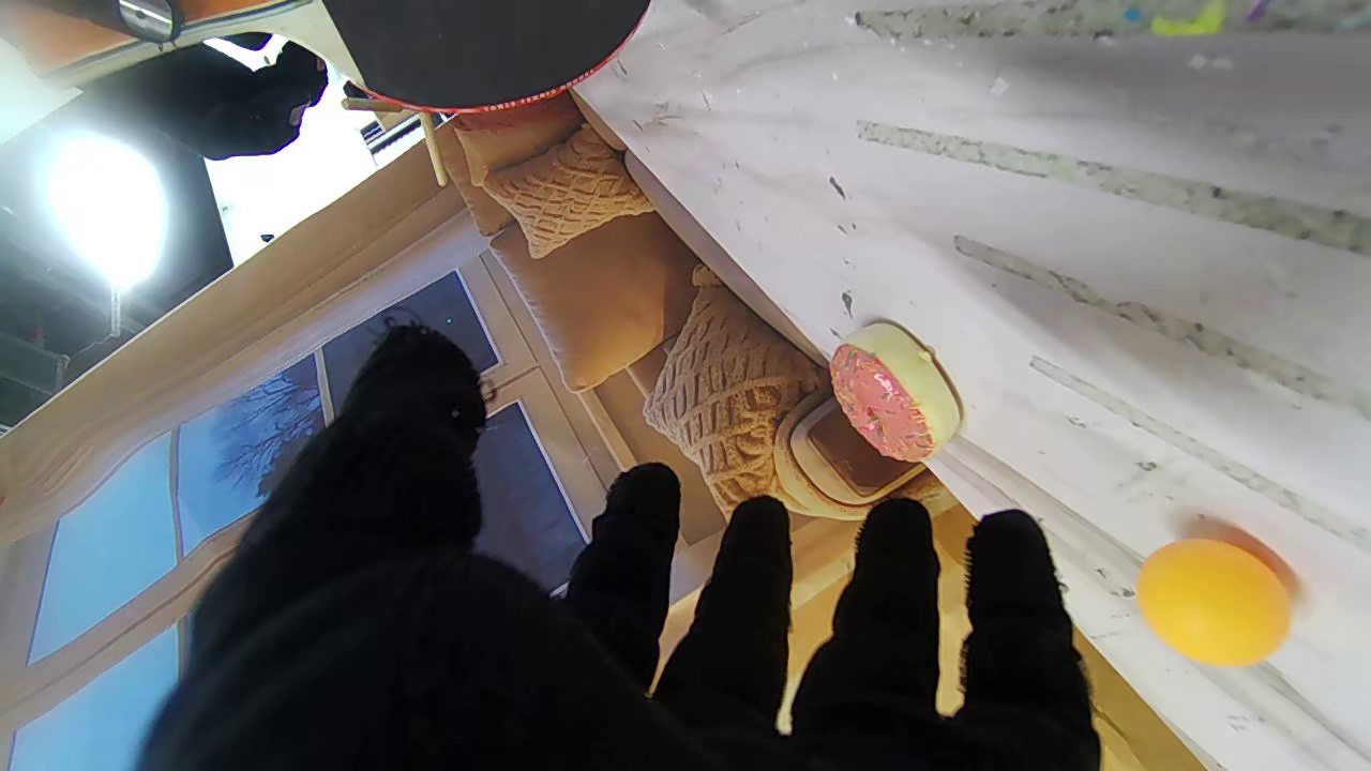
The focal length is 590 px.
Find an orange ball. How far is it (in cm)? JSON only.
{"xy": [1211, 592], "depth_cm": 18.0}
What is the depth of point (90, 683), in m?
0.60
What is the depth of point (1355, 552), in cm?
15.1
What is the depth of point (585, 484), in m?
0.57
